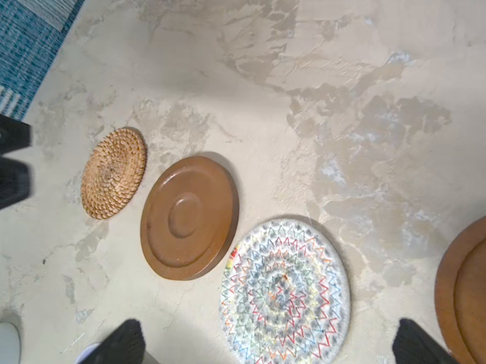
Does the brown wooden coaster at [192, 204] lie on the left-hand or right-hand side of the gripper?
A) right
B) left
B) left
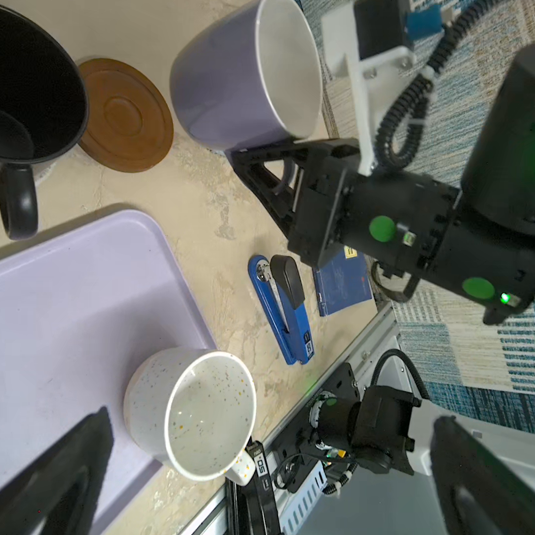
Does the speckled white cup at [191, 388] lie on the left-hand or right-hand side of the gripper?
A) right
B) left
B) left
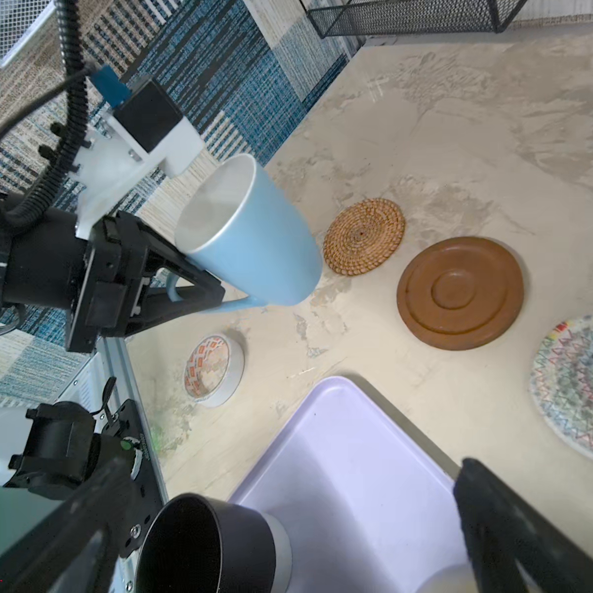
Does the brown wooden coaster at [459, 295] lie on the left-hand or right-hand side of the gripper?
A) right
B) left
A) right
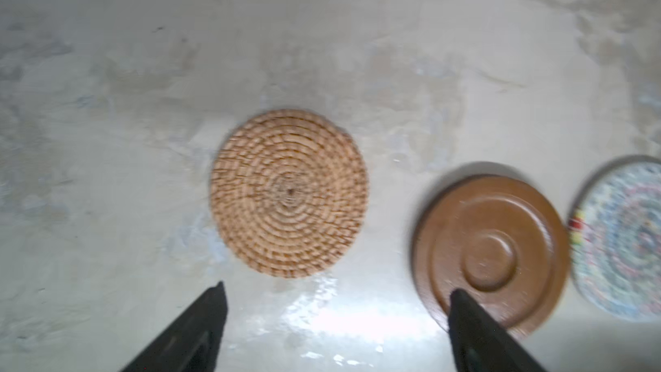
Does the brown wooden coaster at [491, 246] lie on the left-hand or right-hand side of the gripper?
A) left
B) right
B) right
